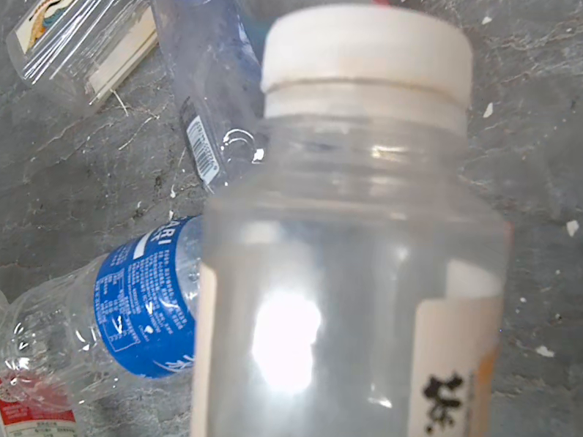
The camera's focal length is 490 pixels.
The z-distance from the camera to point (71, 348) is 240 mm.
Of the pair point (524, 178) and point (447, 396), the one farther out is point (524, 178).
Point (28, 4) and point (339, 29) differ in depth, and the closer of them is point (339, 29).
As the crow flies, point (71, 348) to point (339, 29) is 214 mm.
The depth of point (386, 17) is 73 mm.
